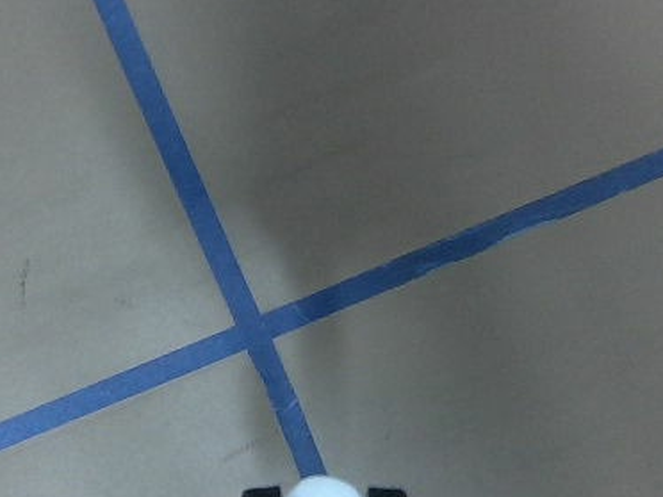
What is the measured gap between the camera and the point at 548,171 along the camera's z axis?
315 millimetres

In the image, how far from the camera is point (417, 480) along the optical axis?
326 millimetres

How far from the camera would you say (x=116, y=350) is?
30.4 centimetres

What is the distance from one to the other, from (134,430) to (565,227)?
18.0cm

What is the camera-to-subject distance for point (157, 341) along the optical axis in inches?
12.04

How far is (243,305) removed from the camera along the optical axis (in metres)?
0.308

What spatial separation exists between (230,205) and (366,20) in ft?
0.271

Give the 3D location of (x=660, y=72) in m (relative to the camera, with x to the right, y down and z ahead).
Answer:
(0.120, -0.065, 0.315)

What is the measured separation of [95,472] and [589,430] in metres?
0.191

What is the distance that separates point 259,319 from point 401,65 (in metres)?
0.107

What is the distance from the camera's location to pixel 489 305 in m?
0.320

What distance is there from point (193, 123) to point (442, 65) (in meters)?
0.093

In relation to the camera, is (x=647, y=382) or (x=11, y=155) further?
(x=647, y=382)

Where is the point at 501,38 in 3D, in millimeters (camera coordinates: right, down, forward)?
(61, -76, 306)

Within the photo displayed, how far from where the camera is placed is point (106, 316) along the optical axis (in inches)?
11.89

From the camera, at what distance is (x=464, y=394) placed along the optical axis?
32.3cm

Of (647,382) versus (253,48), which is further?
(647,382)

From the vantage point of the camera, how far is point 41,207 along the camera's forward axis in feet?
0.963

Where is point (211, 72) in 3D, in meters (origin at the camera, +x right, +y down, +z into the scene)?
(-0.043, -0.064, 0.294)

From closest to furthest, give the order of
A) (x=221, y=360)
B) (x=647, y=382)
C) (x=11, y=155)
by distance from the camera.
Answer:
(x=11, y=155), (x=221, y=360), (x=647, y=382)

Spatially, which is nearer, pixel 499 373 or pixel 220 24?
pixel 220 24

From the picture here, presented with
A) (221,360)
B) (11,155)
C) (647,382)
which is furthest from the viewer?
(647,382)
